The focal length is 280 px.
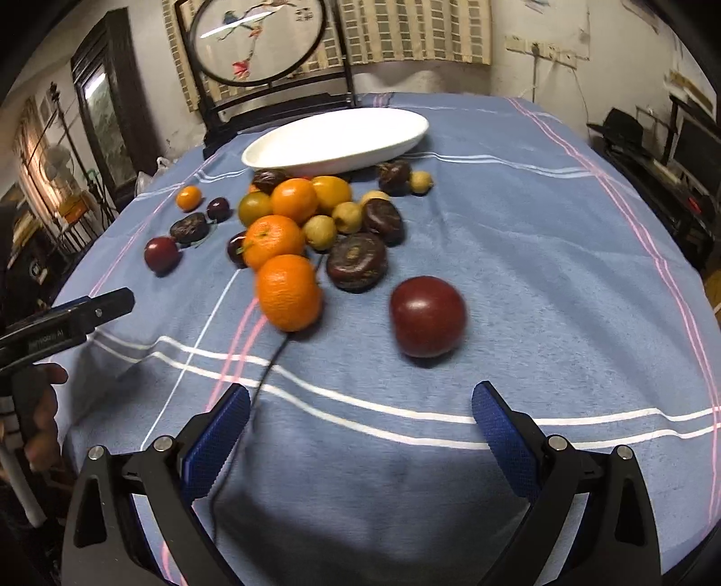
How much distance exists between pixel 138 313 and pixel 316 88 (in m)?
1.23

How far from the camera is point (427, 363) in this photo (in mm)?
140

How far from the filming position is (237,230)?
0.25 meters

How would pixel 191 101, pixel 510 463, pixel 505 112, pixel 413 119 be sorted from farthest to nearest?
1. pixel 191 101
2. pixel 505 112
3. pixel 413 119
4. pixel 510 463

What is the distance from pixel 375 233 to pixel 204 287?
14.4cm

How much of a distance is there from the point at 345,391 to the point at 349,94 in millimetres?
539

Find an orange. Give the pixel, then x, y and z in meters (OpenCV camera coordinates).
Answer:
(289, 292), at (-0.038, -0.008, 0.139)

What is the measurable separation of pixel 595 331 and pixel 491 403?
99mm

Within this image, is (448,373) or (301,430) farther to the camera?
(448,373)

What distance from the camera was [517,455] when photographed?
0.07 meters

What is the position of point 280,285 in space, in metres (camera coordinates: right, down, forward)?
(-0.042, -0.011, 0.139)

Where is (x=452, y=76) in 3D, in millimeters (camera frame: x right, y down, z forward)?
(375, -956, 810)

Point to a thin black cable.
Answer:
(276, 354)

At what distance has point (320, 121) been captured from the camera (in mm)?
398

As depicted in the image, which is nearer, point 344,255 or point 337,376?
point 337,376

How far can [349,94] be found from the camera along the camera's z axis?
0.42m

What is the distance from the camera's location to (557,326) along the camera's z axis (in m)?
0.13

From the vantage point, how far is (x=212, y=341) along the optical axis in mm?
165

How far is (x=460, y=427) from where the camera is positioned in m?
0.12
